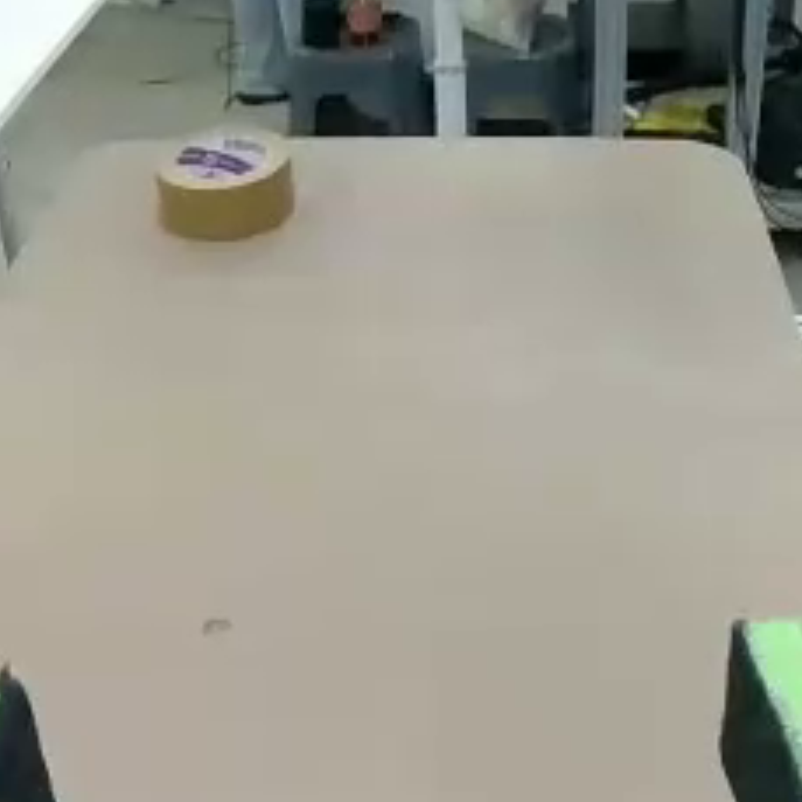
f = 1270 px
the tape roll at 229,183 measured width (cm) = 10.6
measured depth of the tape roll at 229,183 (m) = 0.973
